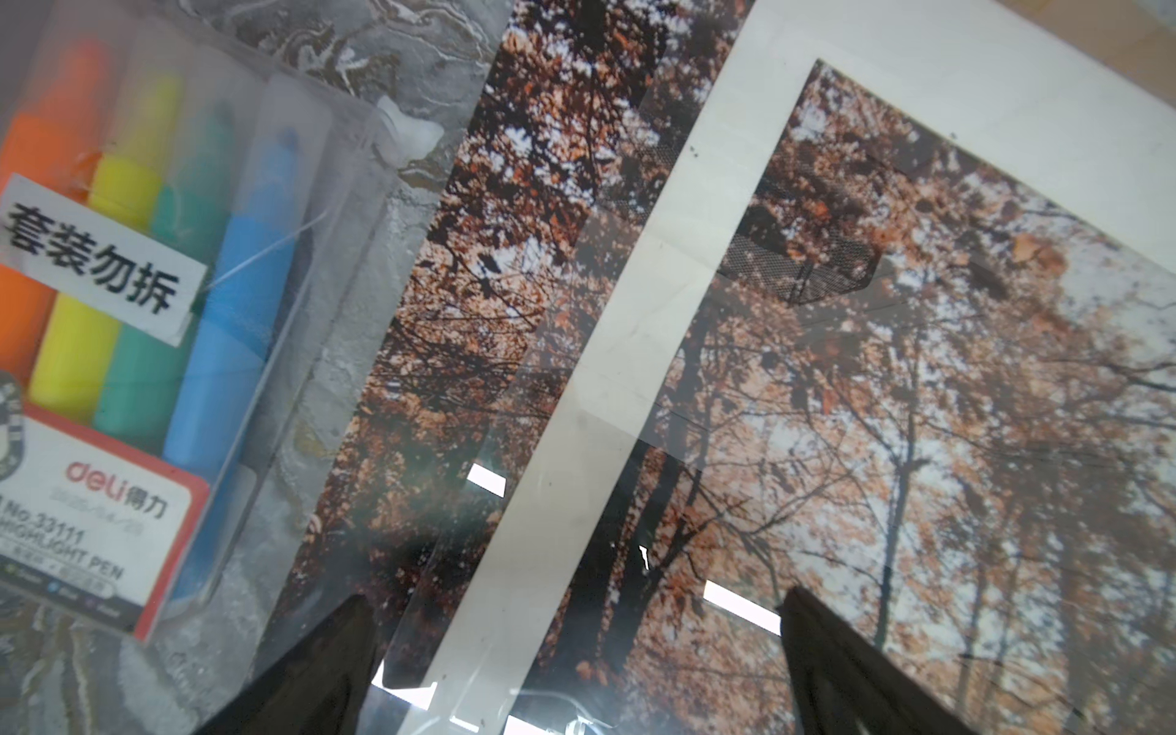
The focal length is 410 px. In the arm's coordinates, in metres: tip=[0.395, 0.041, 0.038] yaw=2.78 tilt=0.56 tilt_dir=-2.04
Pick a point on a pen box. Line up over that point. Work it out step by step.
Pen box: pixel (190, 166)
Spot straight below the gripper: (567, 576)
Offset right in the image ≈ -0.096 m
Offset up in the image ≈ 0.102 m
Image right, in the arm's axes = (cos(yaw), sin(yaw)) = (cos(2.78), sin(2.78)) = (-0.935, 0.354)
Image up, in the arm's axes = (-sin(yaw), cos(yaw)) = (-0.354, -0.935)
Move = offset right × image right + offset up × image up = -0.096 × (-0.935, 0.354) + 0.102 × (-0.354, -0.935) = (0.054, -0.129) m
New position = tip + move = (0.395, 0.041) + (0.054, -0.129) = (0.449, -0.088) m
Length of the move = √(0.054² + (-0.129)²) = 0.140 m
Lined up before the move (within 0.02 m)? 0.140 ≥ 0.02, so no
